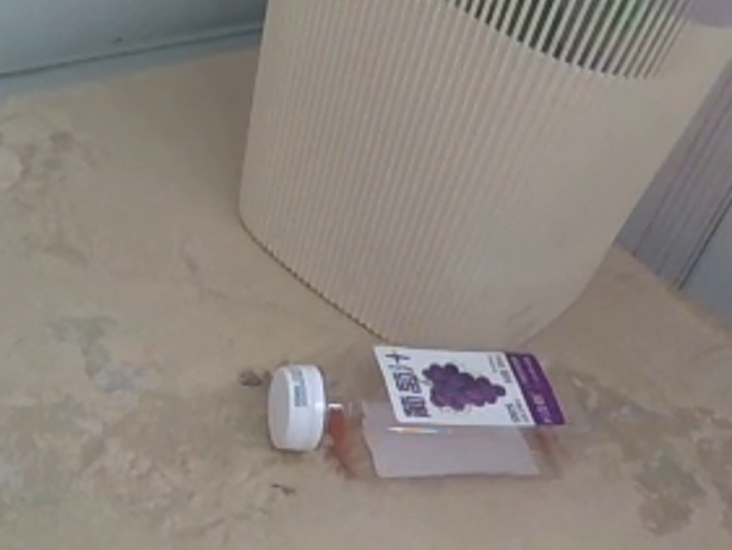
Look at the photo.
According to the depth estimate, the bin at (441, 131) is 0.478 meters from the camera.
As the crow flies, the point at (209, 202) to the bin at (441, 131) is 0.207 meters.
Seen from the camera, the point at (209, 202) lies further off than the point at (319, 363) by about 0.087 meters.
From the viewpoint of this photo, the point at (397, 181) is 0.507 meters away.
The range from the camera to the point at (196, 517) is 0.452 meters.
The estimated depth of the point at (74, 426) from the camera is 0.474 meters.
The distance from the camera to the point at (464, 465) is 0.515 meters.
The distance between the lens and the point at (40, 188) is 0.603 meters.
